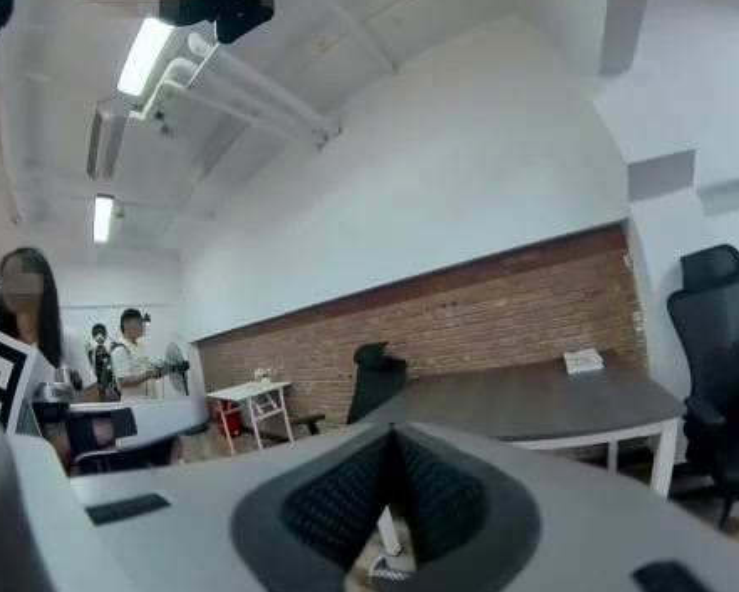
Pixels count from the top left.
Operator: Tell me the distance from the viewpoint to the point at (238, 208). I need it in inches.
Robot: Its depth is about 106.6 inches.
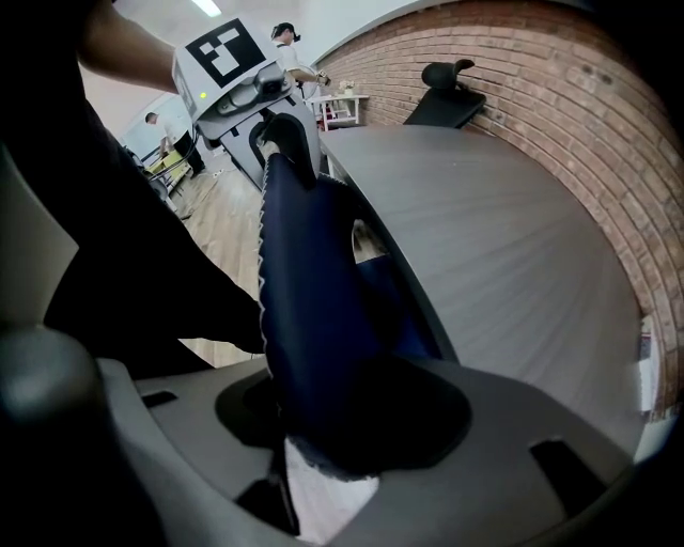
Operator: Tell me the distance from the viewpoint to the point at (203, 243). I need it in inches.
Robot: Its depth is about 49.3 inches.
